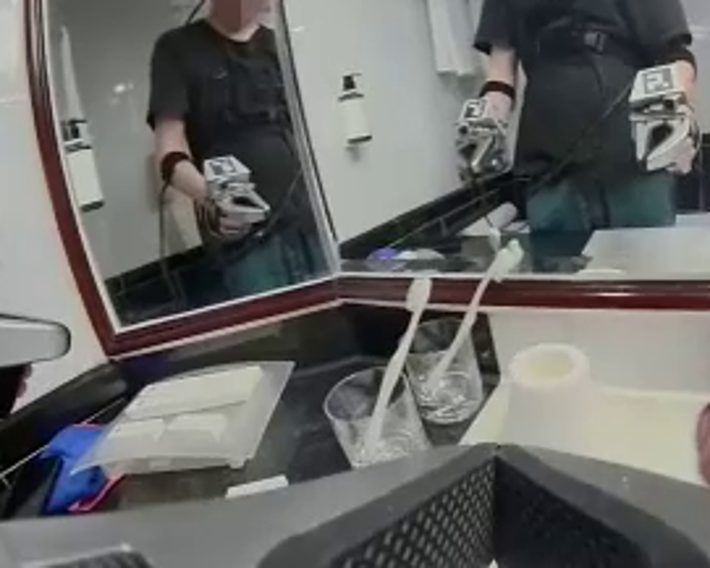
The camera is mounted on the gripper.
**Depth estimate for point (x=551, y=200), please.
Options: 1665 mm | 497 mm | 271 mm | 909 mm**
909 mm

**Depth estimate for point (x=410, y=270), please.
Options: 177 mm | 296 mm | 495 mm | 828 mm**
495 mm

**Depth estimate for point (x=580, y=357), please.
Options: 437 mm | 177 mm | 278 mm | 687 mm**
278 mm

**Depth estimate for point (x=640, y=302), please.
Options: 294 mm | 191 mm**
294 mm

